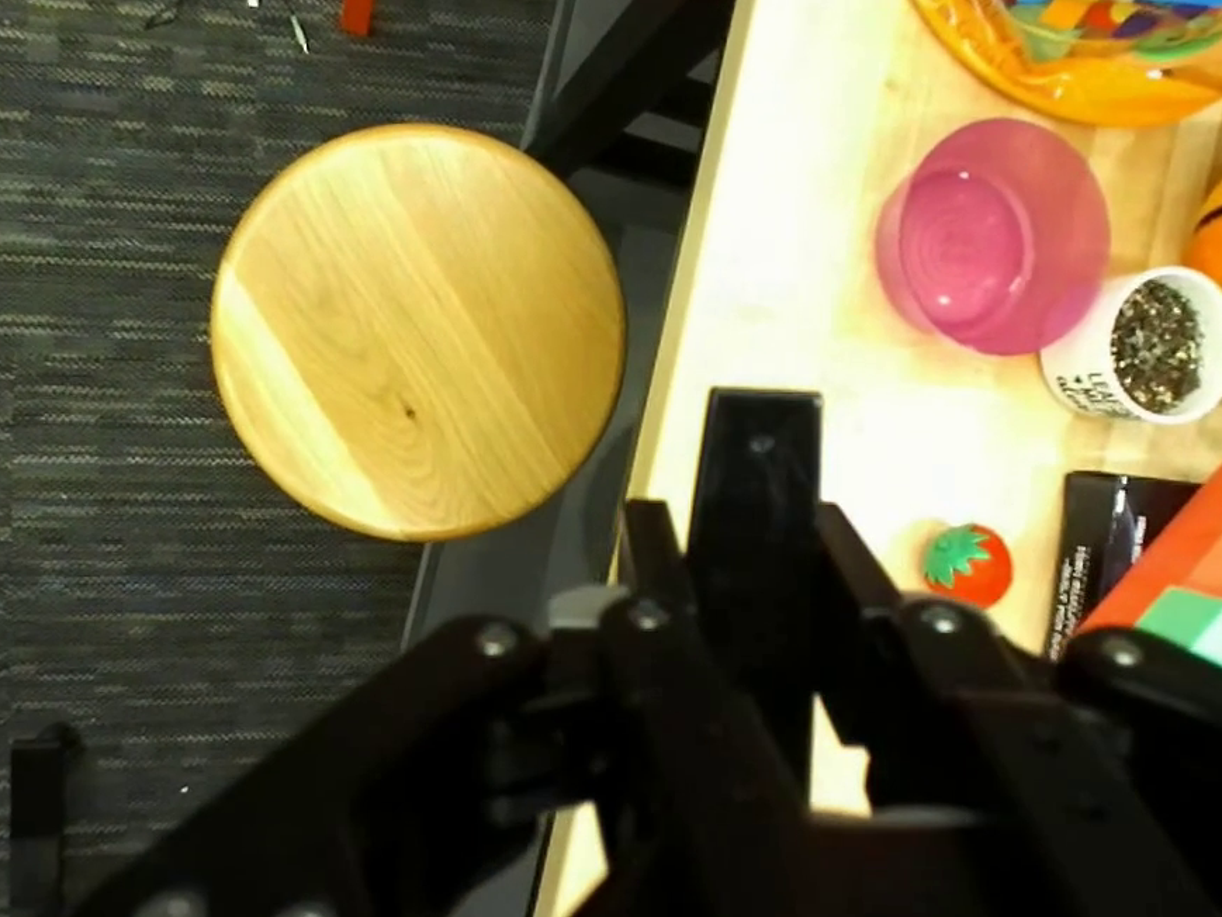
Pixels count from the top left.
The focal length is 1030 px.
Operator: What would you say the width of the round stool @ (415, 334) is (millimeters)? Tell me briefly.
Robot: The span of the round stool @ (415, 334) from edge to edge is 336 millimetres.
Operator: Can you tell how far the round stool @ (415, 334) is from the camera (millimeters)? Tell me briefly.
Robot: Along the camera's viewing axis, the round stool @ (415, 334) is 836 millimetres out.
